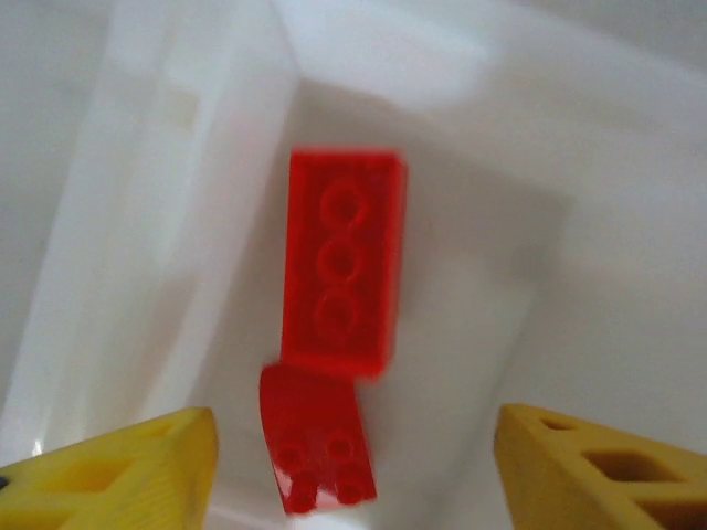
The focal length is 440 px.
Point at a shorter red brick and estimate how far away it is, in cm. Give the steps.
Location: (316, 458)
Endpoints: (266, 443), (361, 425)
Span in the image = √((361 − 266)² + (443 − 425)²) = 97 px
Actual span ≈ 3.1 cm
Distance from the camera = focal length × actual span ÷ span in the image = 440 × 3.1 ÷ 97 = 14.1 cm
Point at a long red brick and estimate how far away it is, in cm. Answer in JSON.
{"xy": [341, 265], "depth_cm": 11.9}
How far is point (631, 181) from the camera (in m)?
0.143
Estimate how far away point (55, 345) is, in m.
0.157
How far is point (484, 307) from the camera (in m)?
0.153
